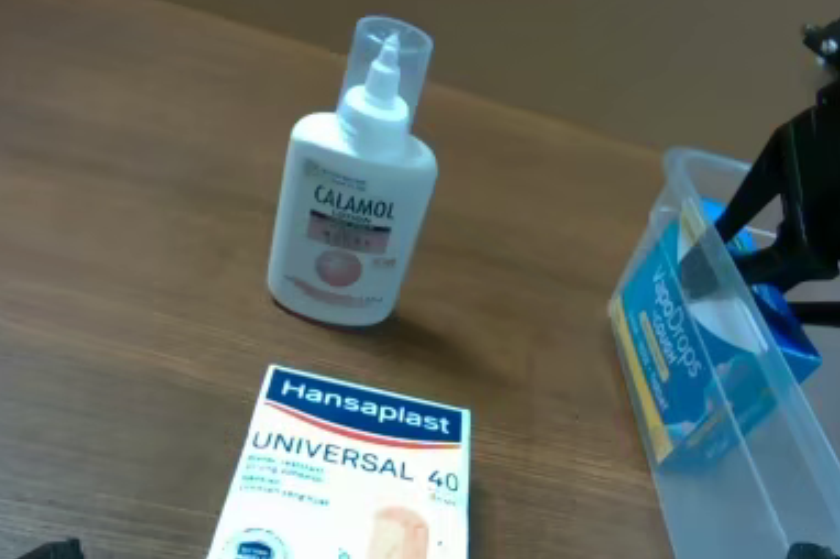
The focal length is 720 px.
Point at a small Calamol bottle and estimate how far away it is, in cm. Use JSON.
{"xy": [359, 168], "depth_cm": 28.7}
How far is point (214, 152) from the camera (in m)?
0.429
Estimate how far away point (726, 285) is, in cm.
29.9
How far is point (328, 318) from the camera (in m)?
0.343
